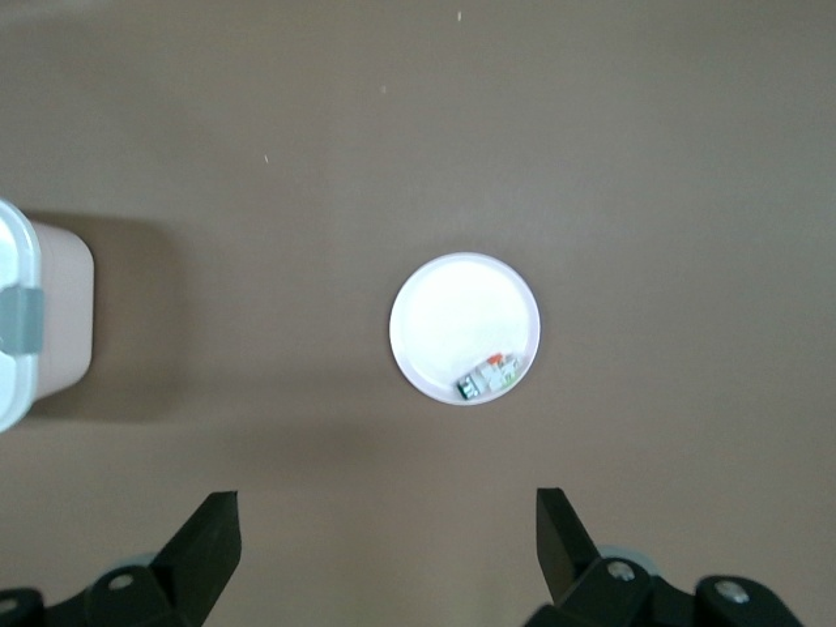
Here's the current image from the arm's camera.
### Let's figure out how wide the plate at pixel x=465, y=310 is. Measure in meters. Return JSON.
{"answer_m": 0.185}

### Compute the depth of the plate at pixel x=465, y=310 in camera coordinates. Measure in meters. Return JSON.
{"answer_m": 0.632}

